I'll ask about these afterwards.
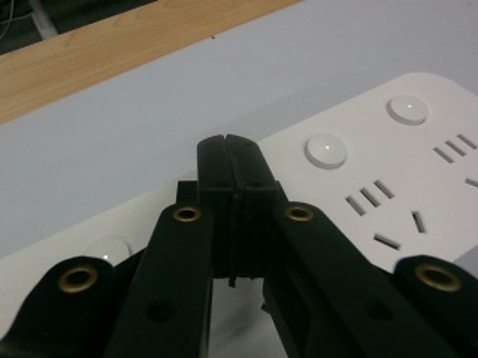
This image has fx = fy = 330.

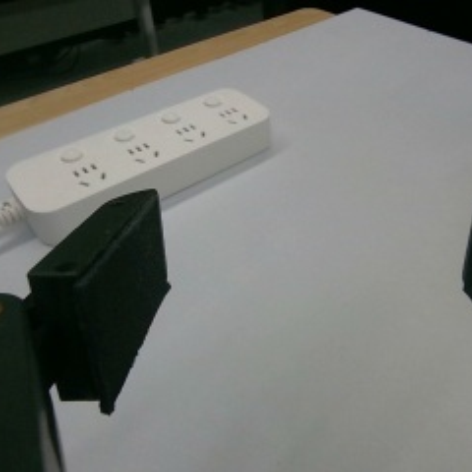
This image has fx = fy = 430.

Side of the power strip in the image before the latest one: right.
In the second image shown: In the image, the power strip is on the left.
